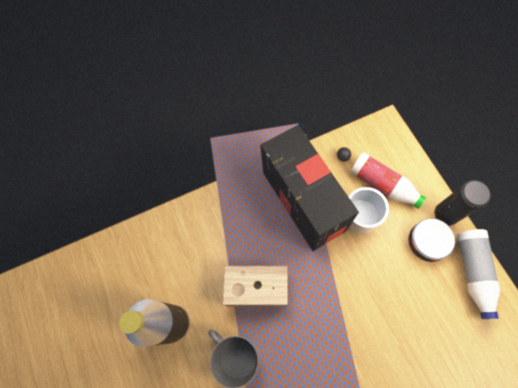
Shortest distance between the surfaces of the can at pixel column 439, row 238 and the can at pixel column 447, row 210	0.3 in
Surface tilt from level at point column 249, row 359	0 deg
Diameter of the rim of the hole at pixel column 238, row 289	0.9 in
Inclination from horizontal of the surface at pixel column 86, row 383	0 deg
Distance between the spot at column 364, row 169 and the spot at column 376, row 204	3.0 in
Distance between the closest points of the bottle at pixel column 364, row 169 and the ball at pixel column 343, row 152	0.7 in
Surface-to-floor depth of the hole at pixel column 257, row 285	1.0 in
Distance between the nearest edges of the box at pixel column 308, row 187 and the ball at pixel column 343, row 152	2.9 in
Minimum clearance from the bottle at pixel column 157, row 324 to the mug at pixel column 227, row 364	1.8 in
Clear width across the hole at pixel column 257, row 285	0.6 in
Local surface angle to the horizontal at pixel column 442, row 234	0 deg
